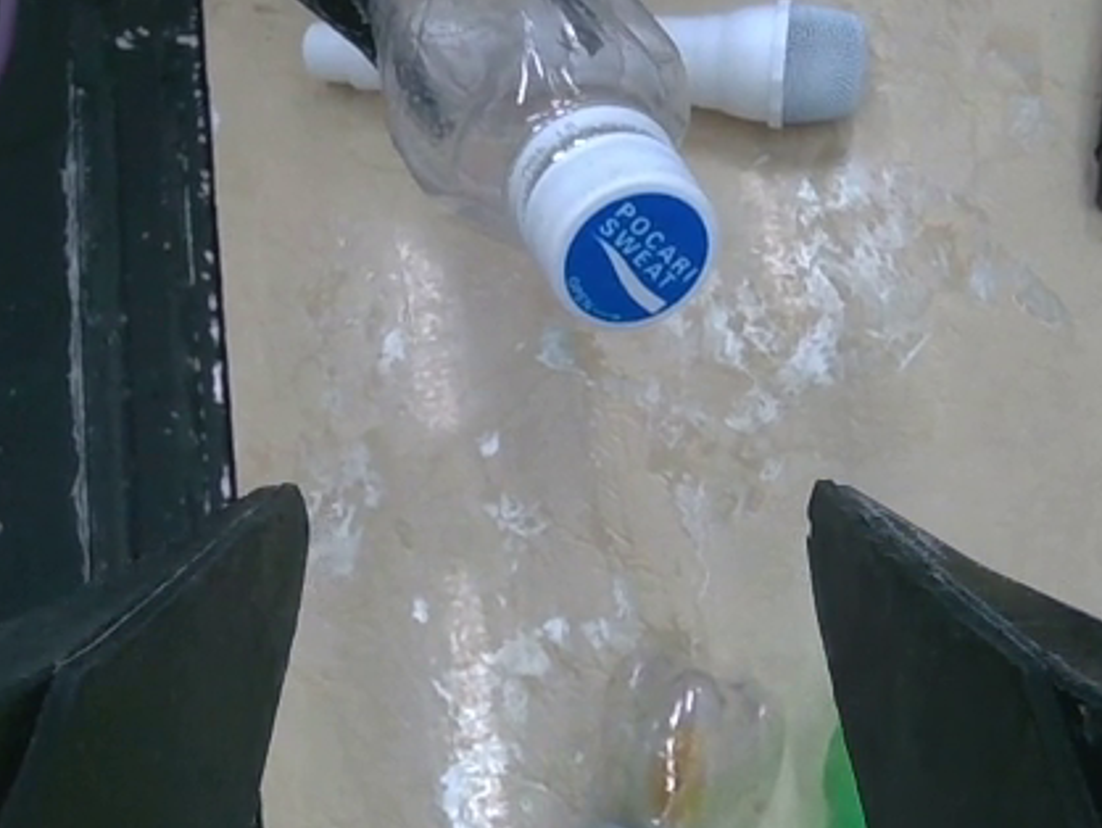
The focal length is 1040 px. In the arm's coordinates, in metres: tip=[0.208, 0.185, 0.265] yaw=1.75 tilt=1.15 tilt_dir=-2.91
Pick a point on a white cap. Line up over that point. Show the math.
White cap: pixel (610, 209)
Going straight down, the gripper lands at: (648, 610)
Error right in the picture ≈ 0.009 m (measured parallel to the ground, though from here the point appears left of the landing spot)
Error up in the picture ≈ 0.047 m
Picture right, in the arm's axes = (cos(yaw), sin(yaw)) = (cos(1.75), sin(1.75)) = (-0.178, 0.984)
Picture up, in the arm's axes = (-sin(yaw), cos(yaw)) = (-0.984, -0.178)
Move = error right × picture right + error up × picture up = 0.009 × (-0.178, 0.984) + 0.047 × (-0.984, -0.178) = (-0.048, 0.000) m
New position = tip + move = (0.208, 0.185) + (-0.048, 0.000) = (0.160, 0.185) m
Length of the move = √((-0.048)² + 0.000²) = 0.048 m
Lined up before the move (within 0.02 m)? 0.048 ≥ 0.02, so no
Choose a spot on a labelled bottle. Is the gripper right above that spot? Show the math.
Labelled bottle: pixel (533, 80)
Going straight down, the gripper lands at: (648, 610)
Error right in the picture ≈ -0.005 m
Error up in the picture ≈ 0.077 m
Picture right, in the arm's axes = (cos(yaw), sin(yaw)) = (cos(1.75), sin(1.75)) = (-0.178, 0.984)
Picture up, in the arm's axes = (-sin(yaw), cos(yaw)) = (-0.984, -0.178)
Move = error right × picture right + error up × picture up = -0.005 × (-0.178, 0.984) + 0.077 × (-0.984, -0.178) = (-0.075, -0.019) m
New position = tip + move = (0.208, 0.185) + (-0.075, -0.019) = (0.133, 0.166) m
Length of the move = √((-0.075)² + (-0.019)²) = 0.077 m
Lined up (within 0.02 m)? 0.077 ≥ 0.02, so no
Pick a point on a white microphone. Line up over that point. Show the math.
White microphone: pixel (781, 64)
Going straight down, the gripper lands at: (648, 610)
Error right in the picture ≈ 0.058 m
Error up in the picture ≈ 0.197 m
Picture right, in the arm's axes = (cos(yaw), sin(yaw)) = (cos(1.75), sin(1.75)) = (-0.178, 0.984)
Picture up, in the arm's axes = (-sin(yaw), cos(yaw)) = (-0.984, -0.178)
Move = error right × picture right + error up × picture up = 0.058 × (-0.178, 0.984) + 0.197 × (-0.984, -0.178) = (-0.204, 0.022) m
New position = tip + move = (0.208, 0.185) + (-0.204, 0.022) = (0.004, 0.207) m
Length of the move = √((-0.204)² + 0.022²) = 0.205 m
Lined up before the move (within 0.02 m)? 0.205 ≥ 0.02, so no
